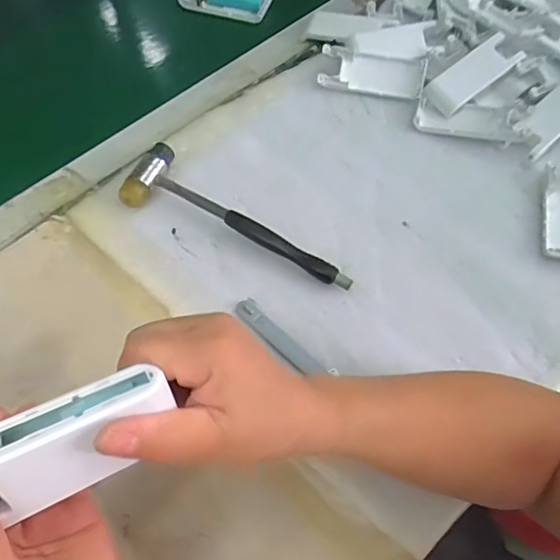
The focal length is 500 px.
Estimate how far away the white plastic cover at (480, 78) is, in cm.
49.1
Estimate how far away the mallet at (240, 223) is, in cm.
42.6
